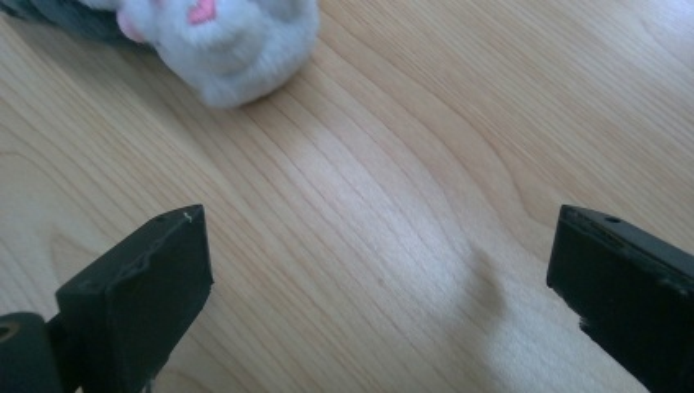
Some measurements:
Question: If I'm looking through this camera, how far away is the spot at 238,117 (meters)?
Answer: 0.136

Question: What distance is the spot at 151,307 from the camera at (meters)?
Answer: 0.064

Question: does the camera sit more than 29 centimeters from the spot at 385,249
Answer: No

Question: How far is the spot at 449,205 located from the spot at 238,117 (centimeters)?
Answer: 8.5

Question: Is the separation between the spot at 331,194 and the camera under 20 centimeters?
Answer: Yes

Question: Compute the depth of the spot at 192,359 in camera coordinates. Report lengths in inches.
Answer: 4.2

